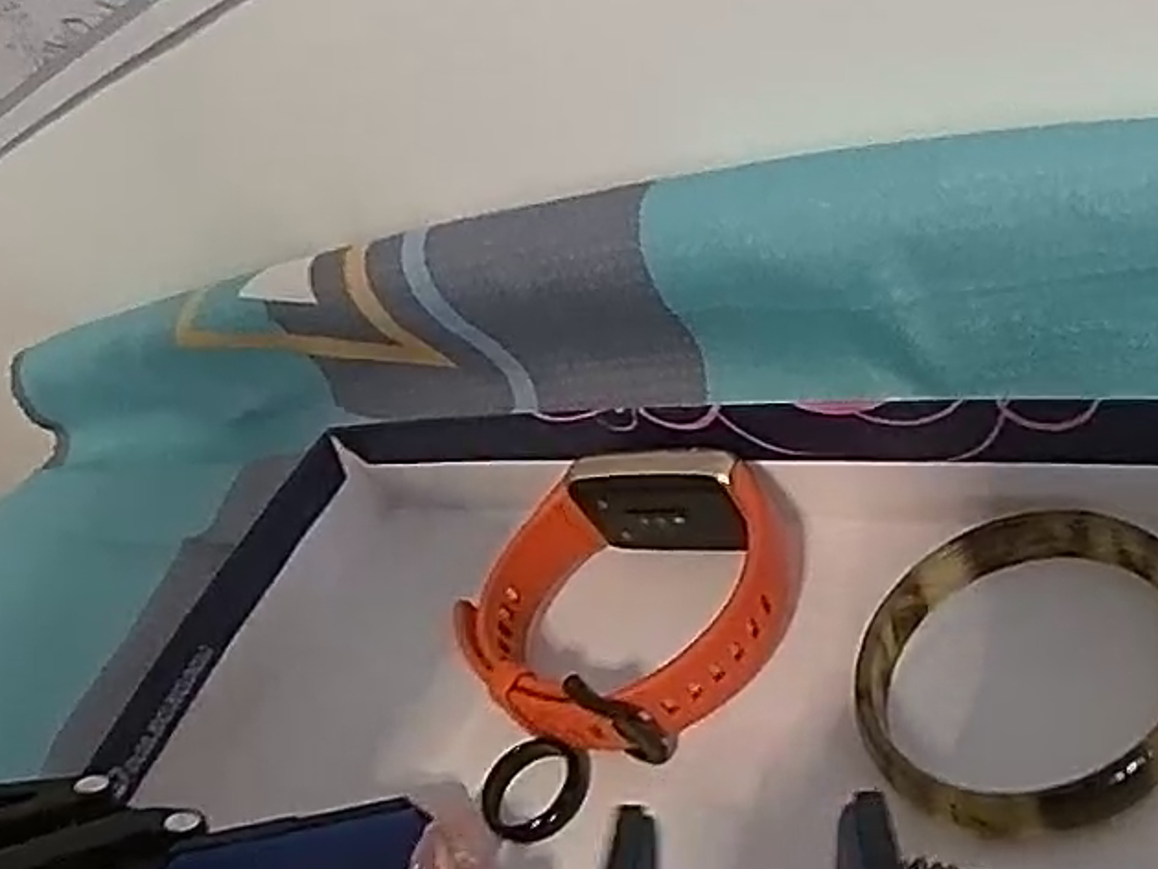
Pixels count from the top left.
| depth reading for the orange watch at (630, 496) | 0.232 m |
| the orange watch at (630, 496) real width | 0.066 m |
